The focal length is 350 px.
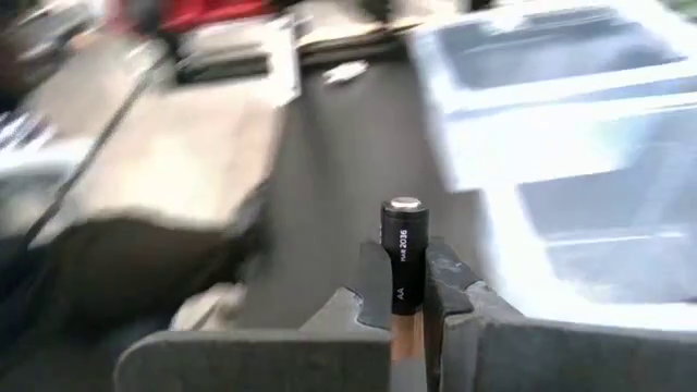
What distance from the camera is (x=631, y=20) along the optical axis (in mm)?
404

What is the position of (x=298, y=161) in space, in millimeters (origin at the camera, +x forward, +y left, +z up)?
(555, 83, 58)

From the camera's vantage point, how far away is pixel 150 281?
0.38 metres

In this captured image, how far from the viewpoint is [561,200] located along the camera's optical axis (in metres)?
0.35

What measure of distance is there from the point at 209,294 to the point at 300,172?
0.739ft

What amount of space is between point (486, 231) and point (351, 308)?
1.216ft

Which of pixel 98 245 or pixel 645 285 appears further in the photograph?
pixel 98 245

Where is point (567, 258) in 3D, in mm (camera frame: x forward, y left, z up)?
(358, -221, -62)

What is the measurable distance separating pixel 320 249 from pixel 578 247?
0.912 feet

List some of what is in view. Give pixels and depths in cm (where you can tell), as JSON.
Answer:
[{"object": "dark battery", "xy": [400, 259], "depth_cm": 9.1}, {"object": "silvery cap", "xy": [405, 203]}]

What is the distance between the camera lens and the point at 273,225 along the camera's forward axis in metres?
0.46

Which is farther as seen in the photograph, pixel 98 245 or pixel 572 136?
pixel 98 245

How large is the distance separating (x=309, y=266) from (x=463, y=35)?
345 mm

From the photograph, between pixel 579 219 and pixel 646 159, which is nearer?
pixel 646 159

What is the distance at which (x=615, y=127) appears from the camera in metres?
0.29

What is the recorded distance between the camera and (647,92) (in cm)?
32.0

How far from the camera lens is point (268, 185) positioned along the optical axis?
20.69 inches

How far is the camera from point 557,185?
33.5 centimetres
